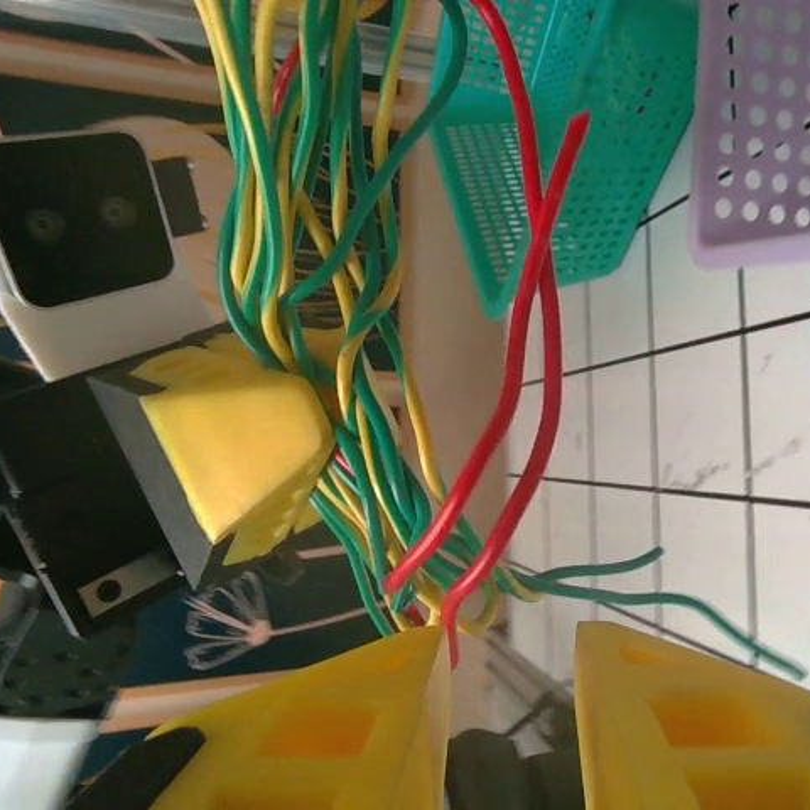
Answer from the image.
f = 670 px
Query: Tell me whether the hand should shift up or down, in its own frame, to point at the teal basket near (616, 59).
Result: It's up in the gripper's frame.
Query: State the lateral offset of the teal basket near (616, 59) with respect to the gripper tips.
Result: About 6.5 cm right.
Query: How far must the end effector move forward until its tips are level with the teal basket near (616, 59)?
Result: Looks like 35.9 cm.
